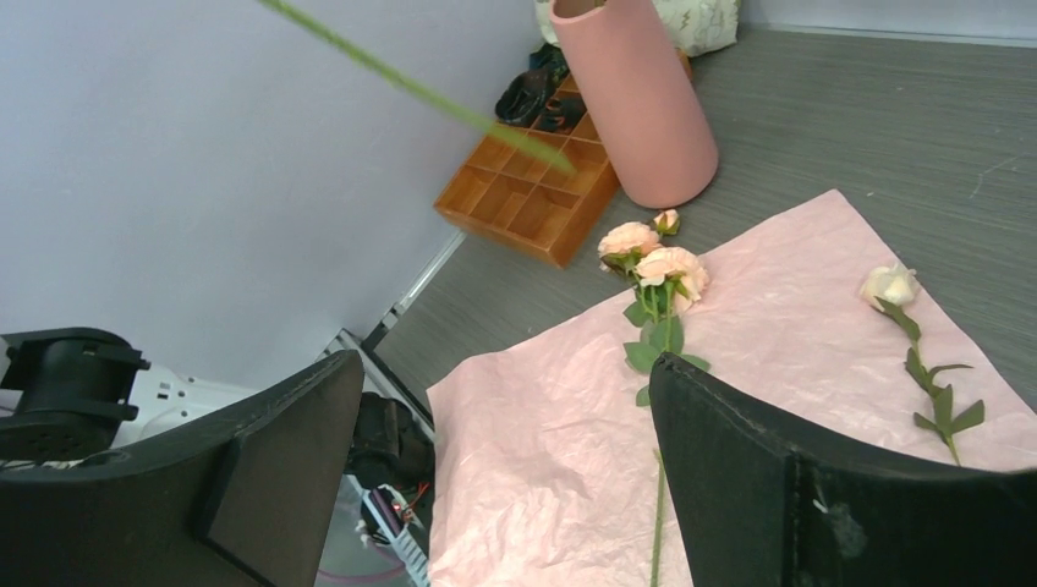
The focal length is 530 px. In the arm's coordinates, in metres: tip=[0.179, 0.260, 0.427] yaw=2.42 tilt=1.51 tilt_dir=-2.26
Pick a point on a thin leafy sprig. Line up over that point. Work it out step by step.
Thin leafy sprig: at (944, 424)
Spot straight below the gripper: (750, 572)
Error right in the picture ≈ 0.173 m
Error up in the picture ≈ 0.091 m
Picture right, in the arm's axes = (cos(yaw), sin(yaw)) = (cos(2.42), sin(2.42)) = (-0.751, 0.661)
Picture up, in the arm's axes = (-sin(yaw), cos(yaw)) = (-0.661, -0.751)
Move = error right × picture right + error up × picture up = 0.173 × (-0.751, 0.661) + 0.091 × (-0.661, -0.751) = (-0.190, 0.046) m
New position = tip + move = (0.179, 0.260) + (-0.190, 0.046) = (-0.011, 0.306) m
Distance to move = √((-0.190)² + 0.046²) = 0.195 m
Lined up to begin with (within 0.02 m)? 0.195 ≥ 0.02, so no
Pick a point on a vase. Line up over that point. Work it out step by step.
Vase: at (614, 39)
Spot straight below the gripper: (750, 572)
Error right in the picture ≈ 0.027 m (as if seen from straight overhead; perspective puts the point's pixel left of the landing spot)
Error up in the picture ≈ 0.406 m
Picture right, in the arm's axes = (cos(yaw), sin(yaw)) = (cos(2.42), sin(2.42)) = (-0.751, 0.661)
Picture up, in the arm's axes = (-sin(yaw), cos(yaw)) = (-0.661, -0.751)
Move = error right × picture right + error up × picture up = 0.027 × (-0.751, 0.661) + 0.406 × (-0.661, -0.751) = (-0.289, -0.287) m
New position = tip + move = (0.179, 0.260) + (-0.289, -0.287) = (-0.110, -0.027) m
Distance to move = √((-0.289)² + (-0.287)²) = 0.407 m
Lined up to begin with (within 0.02 m)? 0.407 ≥ 0.02, so no
